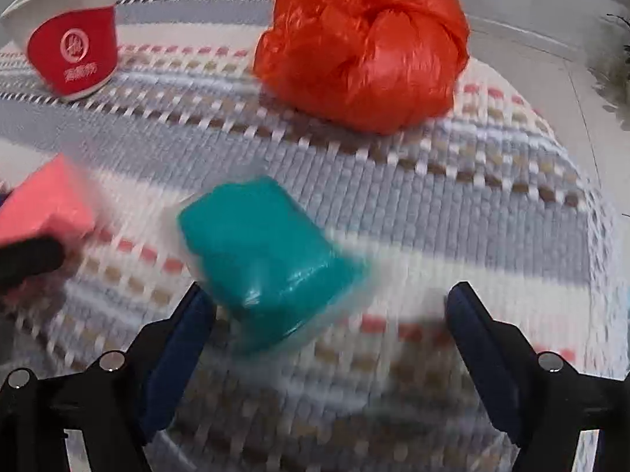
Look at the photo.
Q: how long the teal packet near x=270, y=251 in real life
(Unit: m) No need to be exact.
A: That's around 0.06 m.
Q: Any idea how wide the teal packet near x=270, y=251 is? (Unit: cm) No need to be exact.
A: I'd put it at 4 cm.
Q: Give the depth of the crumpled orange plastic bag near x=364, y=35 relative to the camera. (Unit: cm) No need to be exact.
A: Roughly 13 cm from the viewpoint.
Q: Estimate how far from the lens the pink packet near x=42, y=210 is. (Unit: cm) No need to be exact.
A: I'd say 11 cm.
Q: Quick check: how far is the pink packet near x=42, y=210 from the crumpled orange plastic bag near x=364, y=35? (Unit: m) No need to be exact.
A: They're about 0.15 m apart.
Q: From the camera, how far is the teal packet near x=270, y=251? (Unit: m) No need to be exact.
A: Roughly 0.10 m.
